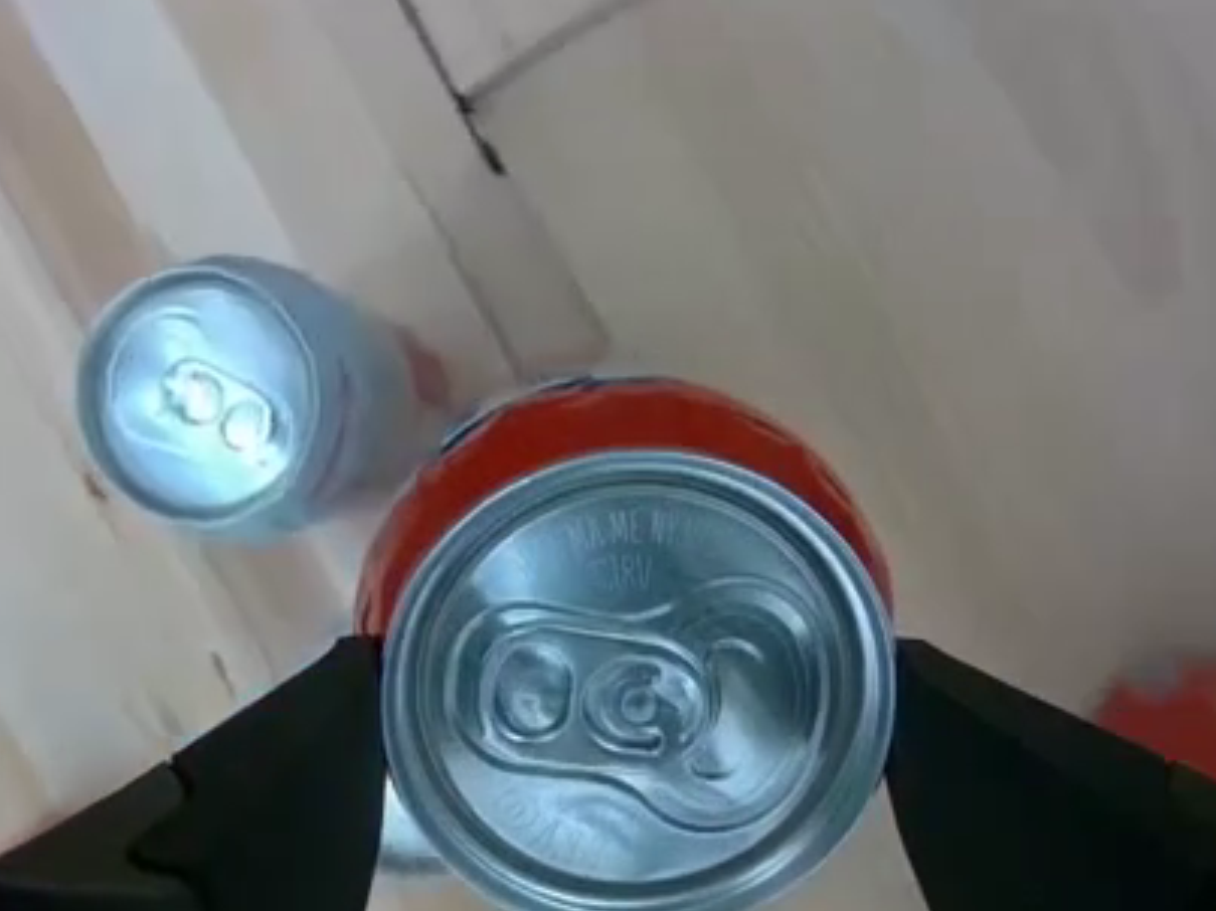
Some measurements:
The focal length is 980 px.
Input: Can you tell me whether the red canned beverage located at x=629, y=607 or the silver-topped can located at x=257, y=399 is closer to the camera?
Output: the red canned beverage
